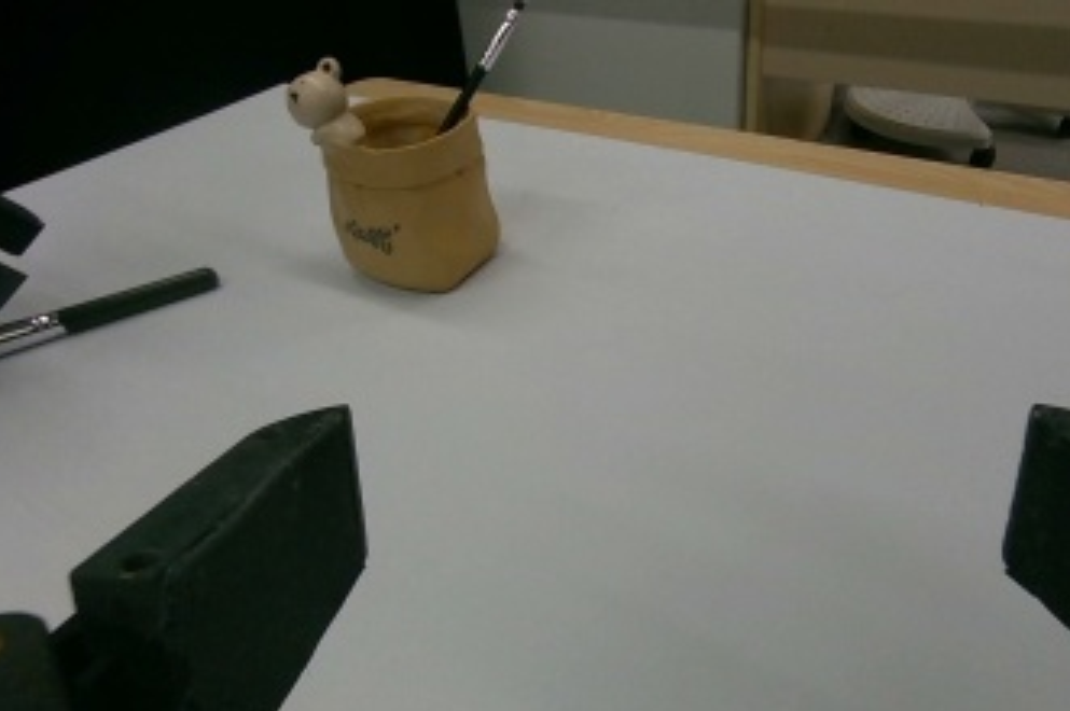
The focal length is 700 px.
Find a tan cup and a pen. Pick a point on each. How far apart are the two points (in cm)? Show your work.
Tan cup: pixel (412, 214), depth ≈ 32.9 cm
Pen: pixel (27, 331), depth ≈ 34.0 cm
Offset across the image ≈ 19.9 cm
Depth offset = 34.0 - 32.9 = 1.1 cm
Straight-line distance = √(offset across the image² + depth offset²) = √(19.9² + 1.1²) = 19.9 cm
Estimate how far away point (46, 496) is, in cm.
26.8
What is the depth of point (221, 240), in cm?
42.0
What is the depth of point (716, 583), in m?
0.221
